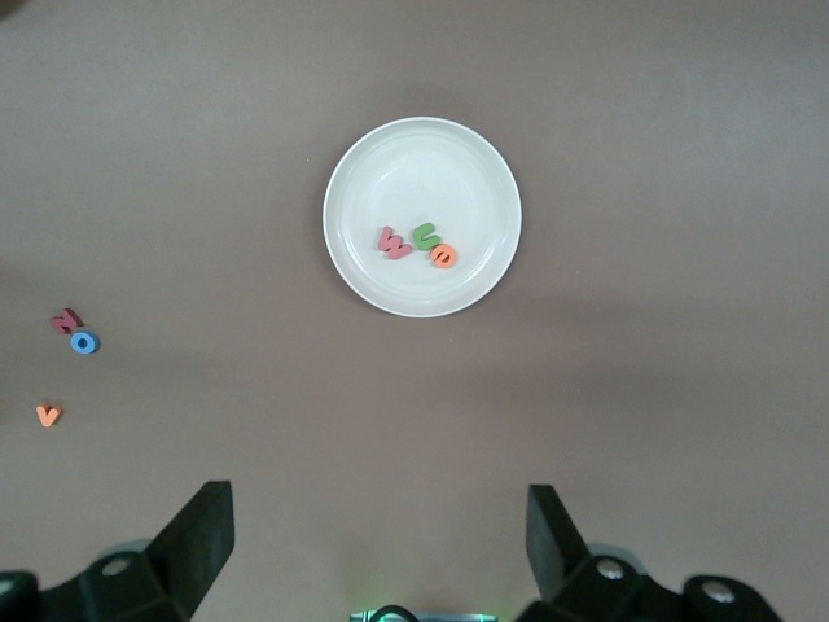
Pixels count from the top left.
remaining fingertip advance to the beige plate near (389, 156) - 0.36 m
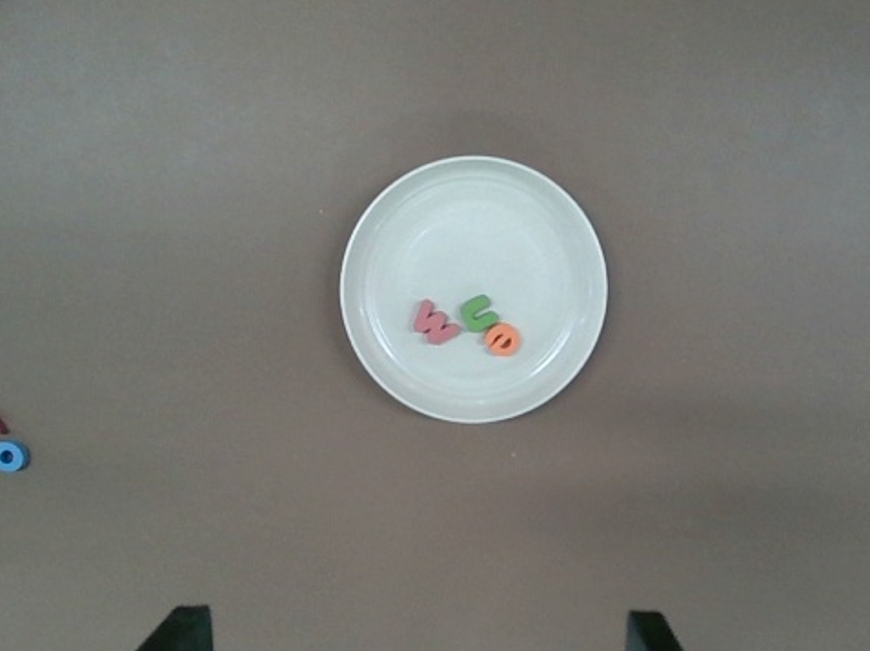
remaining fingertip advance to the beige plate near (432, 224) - 0.38 m
